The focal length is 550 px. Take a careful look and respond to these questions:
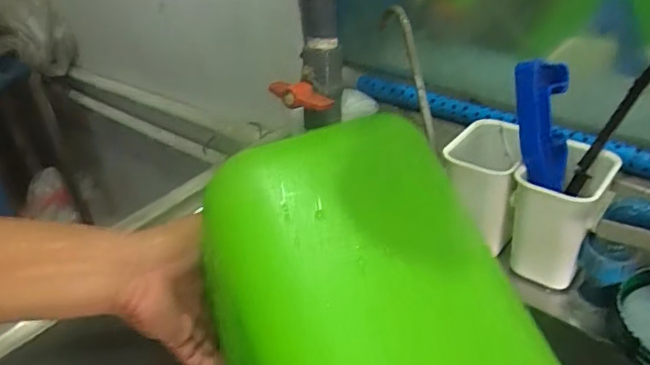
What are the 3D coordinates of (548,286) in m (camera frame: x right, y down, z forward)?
(0.208, 0.096, 0.516)

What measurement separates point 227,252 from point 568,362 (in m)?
0.340

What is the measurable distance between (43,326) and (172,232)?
20.1cm

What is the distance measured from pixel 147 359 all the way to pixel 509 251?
425 millimetres

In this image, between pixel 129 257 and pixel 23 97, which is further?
pixel 23 97

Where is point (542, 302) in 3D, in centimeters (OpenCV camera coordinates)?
(19.8, 11.0, 50.5)

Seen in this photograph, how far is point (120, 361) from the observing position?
2.042 ft

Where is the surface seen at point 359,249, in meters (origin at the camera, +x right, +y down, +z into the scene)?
(0.020, 0.039, 0.319)

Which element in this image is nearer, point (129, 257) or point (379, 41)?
point (129, 257)

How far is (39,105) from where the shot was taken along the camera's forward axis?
4.230ft

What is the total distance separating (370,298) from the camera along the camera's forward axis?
30.9cm

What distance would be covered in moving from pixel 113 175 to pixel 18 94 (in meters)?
0.281

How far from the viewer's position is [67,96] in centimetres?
139.6

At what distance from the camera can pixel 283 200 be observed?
13.08 inches

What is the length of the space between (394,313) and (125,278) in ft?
0.624

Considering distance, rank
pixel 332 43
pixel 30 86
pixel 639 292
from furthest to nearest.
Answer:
pixel 30 86, pixel 332 43, pixel 639 292

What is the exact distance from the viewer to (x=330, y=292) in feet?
1.023

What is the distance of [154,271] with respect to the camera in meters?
0.392

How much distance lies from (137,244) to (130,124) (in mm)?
955

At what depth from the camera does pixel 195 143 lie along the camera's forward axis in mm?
1122

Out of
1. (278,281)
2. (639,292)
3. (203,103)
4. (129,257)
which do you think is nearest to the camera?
(278,281)

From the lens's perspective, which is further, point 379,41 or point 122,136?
point 122,136

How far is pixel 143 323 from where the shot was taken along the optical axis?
396 mm
